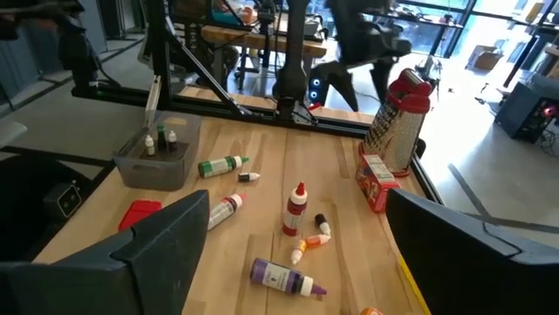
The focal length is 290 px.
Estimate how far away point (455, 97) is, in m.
3.72
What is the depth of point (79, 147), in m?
2.04
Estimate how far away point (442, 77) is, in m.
4.00
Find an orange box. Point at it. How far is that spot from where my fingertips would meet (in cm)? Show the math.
Where the fingertips would meet: at (305, 203), depth ≈ 10.9 cm
Orange box: at (376, 178), depth ≈ 59.7 cm
Ahead = object depth - fingertip depth = 59.7 - 10.9 = 48.8 cm
Right of the fingertips ≈ 19.6 cm
Down from the fingertips ≈ 3.2 cm
Total distance = √(ahead² + right² + down²) = √(48.8² + 19.6² + 3.2²) = 52.7 cm
